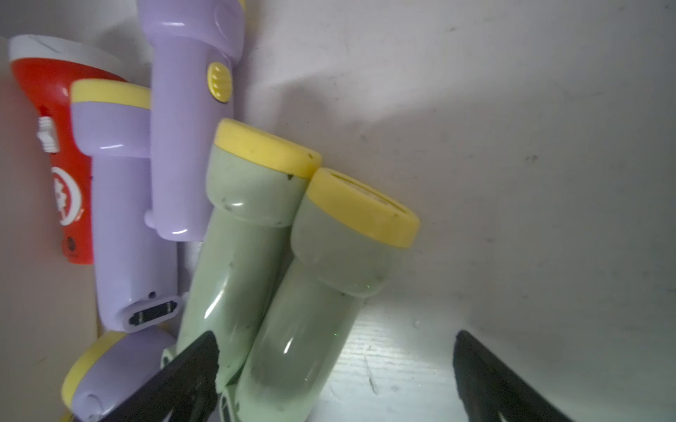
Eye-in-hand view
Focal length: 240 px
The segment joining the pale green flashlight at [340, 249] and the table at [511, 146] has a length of 8.5cm.
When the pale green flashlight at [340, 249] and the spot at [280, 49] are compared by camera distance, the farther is the spot at [280, 49].
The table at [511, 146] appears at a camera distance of 10.1cm.
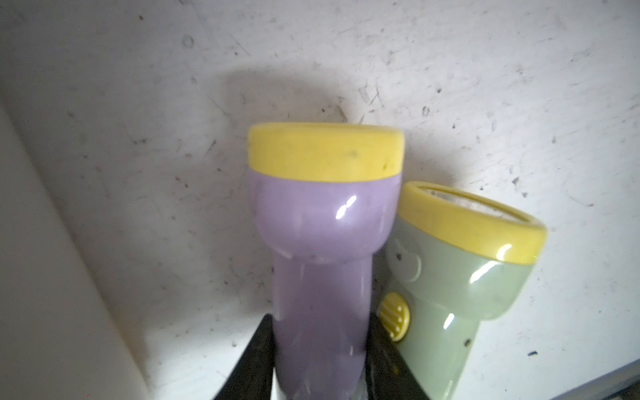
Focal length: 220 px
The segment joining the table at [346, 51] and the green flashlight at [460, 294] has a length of 8.8cm.
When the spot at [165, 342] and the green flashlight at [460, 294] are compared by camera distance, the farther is the spot at [165, 342].
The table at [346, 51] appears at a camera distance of 8.5cm.
